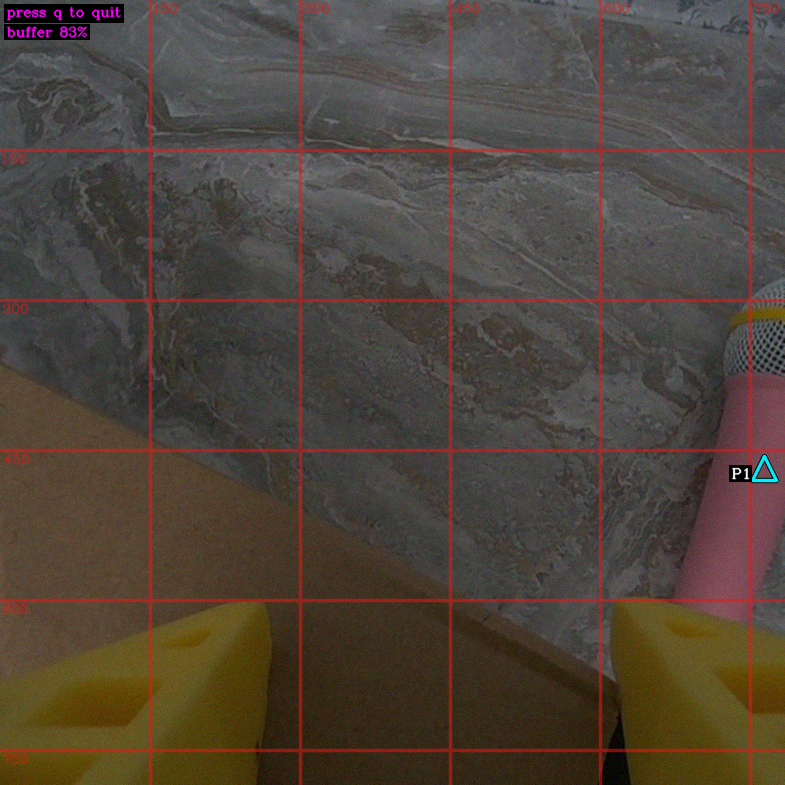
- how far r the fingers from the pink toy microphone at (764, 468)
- ~182 millimetres
